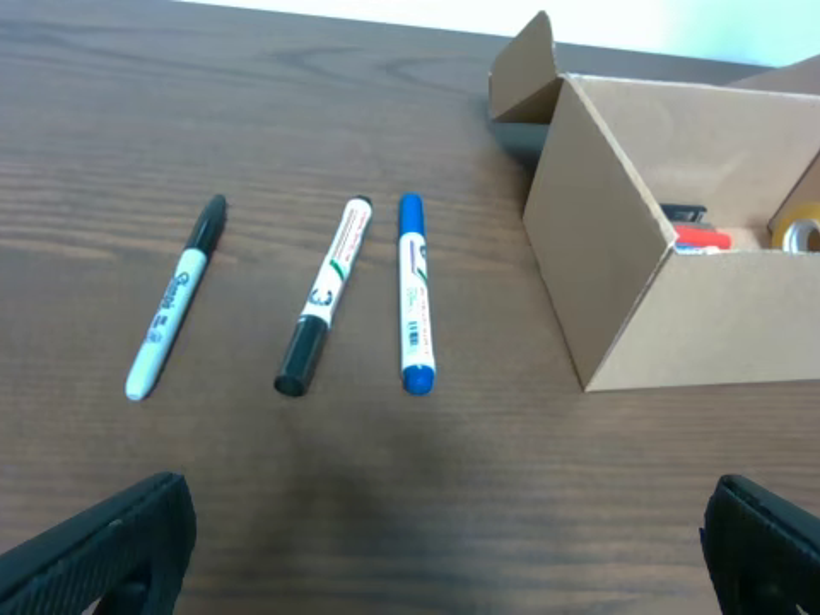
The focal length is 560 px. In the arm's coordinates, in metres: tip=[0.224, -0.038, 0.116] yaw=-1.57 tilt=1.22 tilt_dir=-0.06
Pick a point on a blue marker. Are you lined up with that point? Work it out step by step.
Blue marker: pixel (419, 366)
Where the gripper would land if lowered vertically: below the picture
Gap right in the picture ≈ 0.006 m
Gap up in the picture ≈ 0.116 m
Picture right, in the arm's axes = (cos(yaw), sin(yaw)) = (cos(-1.57), sin(-1.57)) = (0.001, -1.000)
Picture up, in the arm's axes = (-sin(yaw), cos(yaw)) = (1.000, 0.001)
Move = gap right × picture right + gap up × picture up = 0.006 × (0.001, -1.000) + 0.116 × (1.000, 0.001) = (0.116, -0.006) m
Goal = tip + move = (0.224, -0.038) + (0.116, -0.006) = (0.340, -0.044) m
Distance to move = √(0.116² + (-0.006)²) = 0.116 m
Lined up (within 0.02 m)? 0.116 ≥ 0.02, so no
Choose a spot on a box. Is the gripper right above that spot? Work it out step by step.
Box: pixel (754, 315)
Where the gripper would land if lowered vertically: below the picture
Gap right in the picture ≈ 0.150 m
Gap up in the picture ≈ 0.127 m
Picture right, in the arm's axes = (cos(yaw), sin(yaw)) = (cos(-1.57), sin(-1.57)) = (0.001, -1.000)
Picture up, in the arm's axes = (-sin(yaw), cos(yaw)) = (1.000, 0.001)
Move = gap right × picture right + gap up × picture up = 0.150 × (0.001, -1.000) + 0.127 × (1.000, 0.001) = (0.127, -0.150) m
Goal = tip + move = (0.224, -0.038) + (0.127, -0.150) = (0.351, -0.188) m
Distance to move = √(0.127² + (-0.150)²) = 0.197 m
Lined up (within 0.02 m)? 0.197 ≥ 0.02, so no
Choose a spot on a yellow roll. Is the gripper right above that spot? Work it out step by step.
Yellow roll: pixel (819, 228)
Where the gripper would land if lowered vertically: below the picture
Gap right in the picture ≈ 0.243 m
Gap up in the picture ≈ 0.226 m
Picture right, in the arm's axes = (cos(yaw), sin(yaw)) = (cos(-1.57), sin(-1.57)) = (0.001, -1.000)
Picture up, in the arm's axes = (-sin(yaw), cos(yaw)) = (1.000, 0.001)
Move = gap right × picture right + gap up × picture up = 0.243 × (0.001, -1.000) + 0.226 × (1.000, 0.001) = (0.226, -0.243) m
Goal = tip + move = (0.224, -0.038) + (0.226, -0.243) = (0.450, -0.281) m
Distance to move = √(0.226² + (-0.243)²) = 0.332 m
Lined up (within 0.02 m)? 0.332 ≥ 0.02, so no
